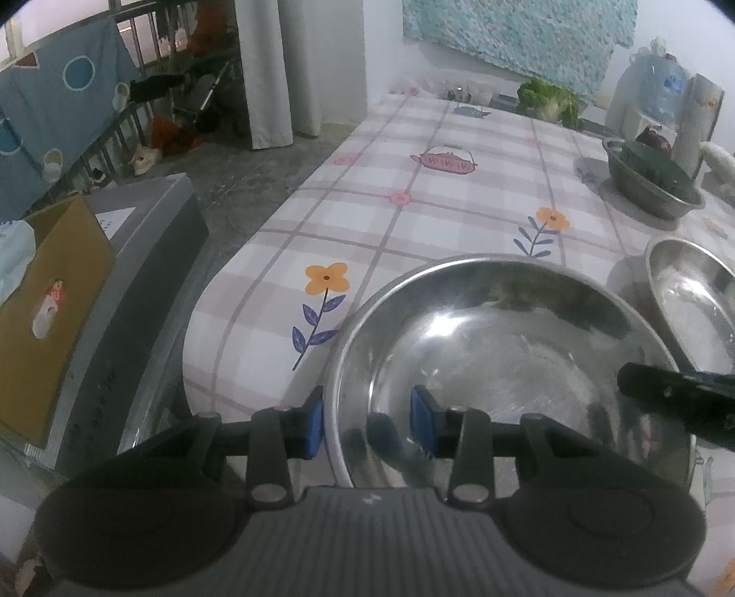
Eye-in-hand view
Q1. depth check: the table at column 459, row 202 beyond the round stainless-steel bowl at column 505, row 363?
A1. Yes.

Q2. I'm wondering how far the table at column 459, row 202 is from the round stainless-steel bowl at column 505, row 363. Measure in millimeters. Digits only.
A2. 183

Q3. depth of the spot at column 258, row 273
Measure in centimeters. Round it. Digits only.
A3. 24

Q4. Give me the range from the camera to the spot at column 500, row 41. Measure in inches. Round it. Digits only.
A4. 56

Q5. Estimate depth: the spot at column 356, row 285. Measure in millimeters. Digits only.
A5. 236

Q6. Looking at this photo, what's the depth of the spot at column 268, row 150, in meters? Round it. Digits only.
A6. 1.50

